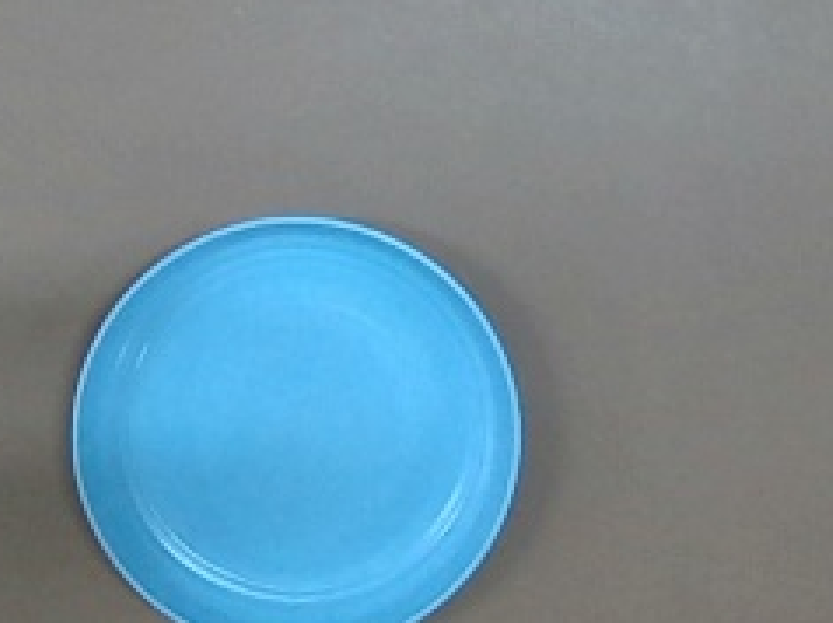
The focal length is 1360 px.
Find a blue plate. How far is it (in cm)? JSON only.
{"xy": [295, 435], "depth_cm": 61.5}
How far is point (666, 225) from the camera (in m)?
0.615
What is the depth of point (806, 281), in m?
0.619
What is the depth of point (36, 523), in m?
0.620
